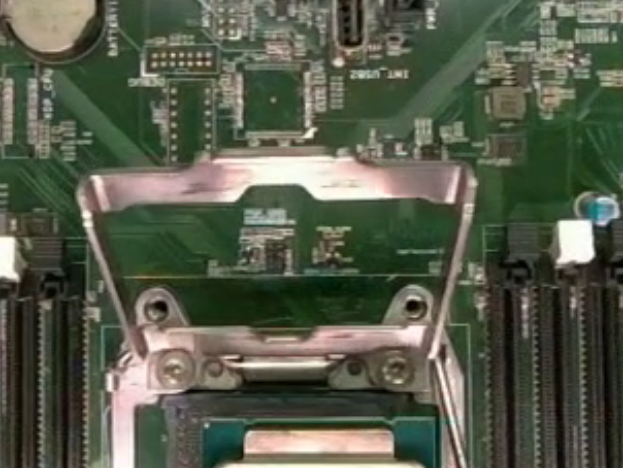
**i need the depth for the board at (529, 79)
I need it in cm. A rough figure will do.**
18

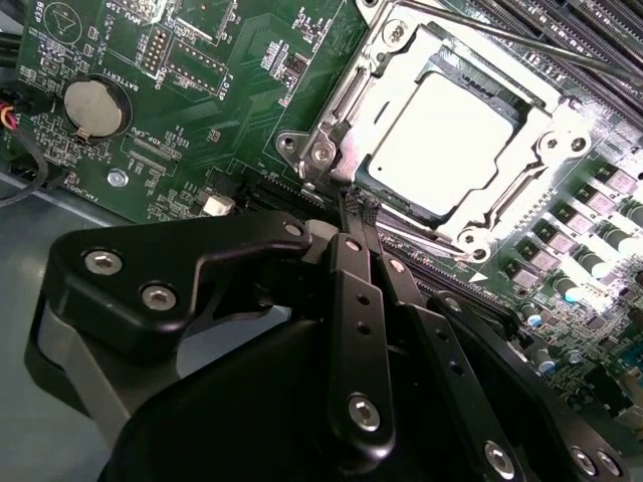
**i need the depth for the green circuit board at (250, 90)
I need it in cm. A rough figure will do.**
14

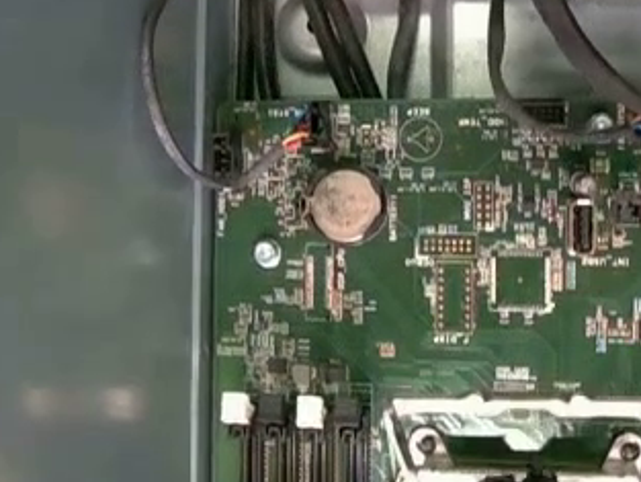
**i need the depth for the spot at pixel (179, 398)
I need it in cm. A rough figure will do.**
23

